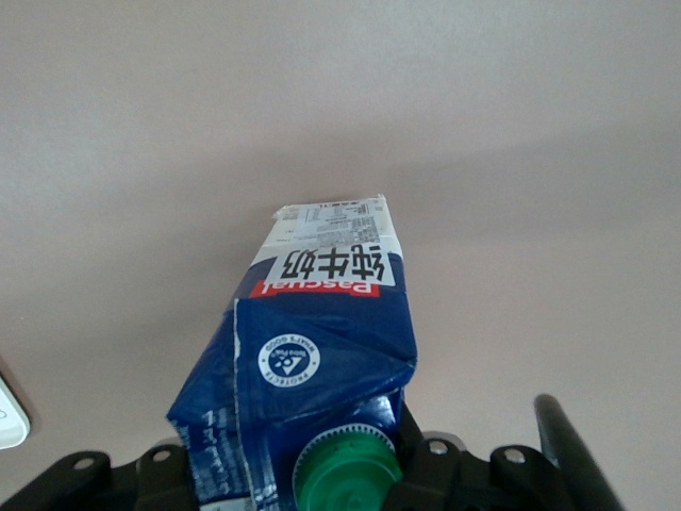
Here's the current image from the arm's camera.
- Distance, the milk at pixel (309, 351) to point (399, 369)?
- ~2.8 cm
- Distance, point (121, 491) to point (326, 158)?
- ~30.9 cm
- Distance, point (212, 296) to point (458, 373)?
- ~27.8 cm
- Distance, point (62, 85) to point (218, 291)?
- ~22.9 cm
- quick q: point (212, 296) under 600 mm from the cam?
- yes
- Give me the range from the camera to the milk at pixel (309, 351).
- ~12.8 cm
